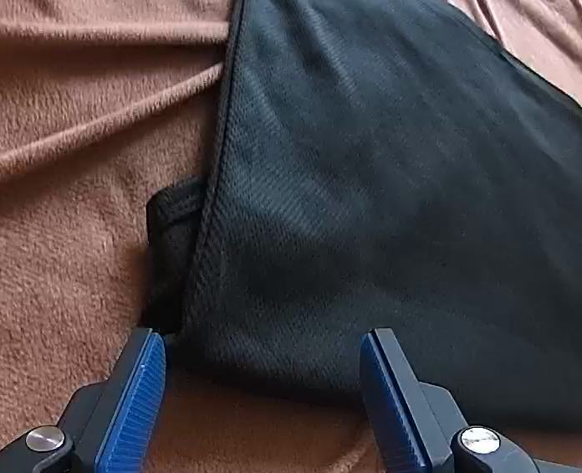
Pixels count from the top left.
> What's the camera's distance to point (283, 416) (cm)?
Roughly 17.3 cm
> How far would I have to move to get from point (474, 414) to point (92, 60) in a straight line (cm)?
Roughly 22.6 cm
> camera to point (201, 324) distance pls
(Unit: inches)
Roughly 6.4 in
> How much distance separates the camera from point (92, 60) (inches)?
Roughly 7.1 in
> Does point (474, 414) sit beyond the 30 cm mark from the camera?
No
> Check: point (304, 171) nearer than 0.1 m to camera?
No
